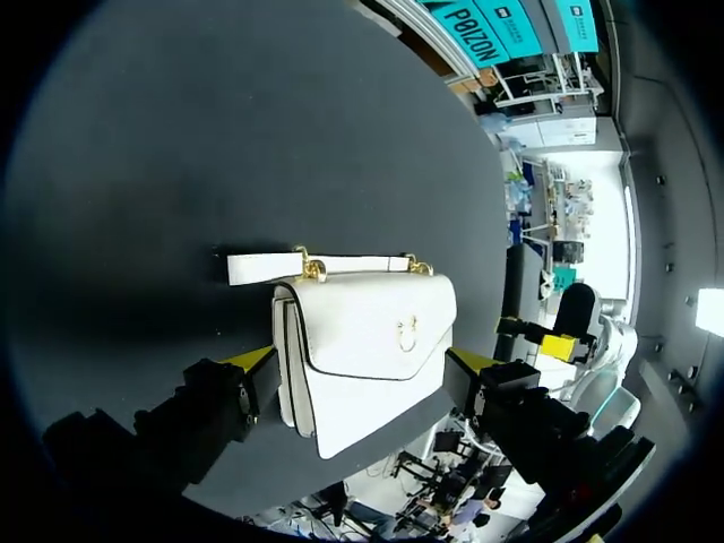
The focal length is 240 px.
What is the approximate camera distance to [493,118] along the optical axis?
252.8 centimetres

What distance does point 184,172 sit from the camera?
122 mm

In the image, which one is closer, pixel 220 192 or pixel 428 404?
pixel 220 192

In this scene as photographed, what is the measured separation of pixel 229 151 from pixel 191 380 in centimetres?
15.5

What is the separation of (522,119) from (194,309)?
4.226 meters

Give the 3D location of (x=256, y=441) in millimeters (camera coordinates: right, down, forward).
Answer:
(-96, 156, 160)

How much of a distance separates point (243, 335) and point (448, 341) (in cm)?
22.3

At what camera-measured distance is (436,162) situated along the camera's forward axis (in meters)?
0.328

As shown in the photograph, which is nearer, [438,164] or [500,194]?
[438,164]

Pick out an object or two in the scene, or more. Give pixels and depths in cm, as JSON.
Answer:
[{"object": "short white strap", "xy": [266, 268], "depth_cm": 13.4}]

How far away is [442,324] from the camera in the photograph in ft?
0.808

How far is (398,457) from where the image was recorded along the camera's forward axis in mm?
1695

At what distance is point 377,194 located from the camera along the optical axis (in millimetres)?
245

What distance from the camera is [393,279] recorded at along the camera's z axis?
21.2cm

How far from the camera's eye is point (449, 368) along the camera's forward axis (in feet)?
0.337

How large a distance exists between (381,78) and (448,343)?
0.352m

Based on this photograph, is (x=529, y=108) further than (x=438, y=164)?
Yes

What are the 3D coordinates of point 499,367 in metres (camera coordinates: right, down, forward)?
(0.055, 0.039, 0.078)
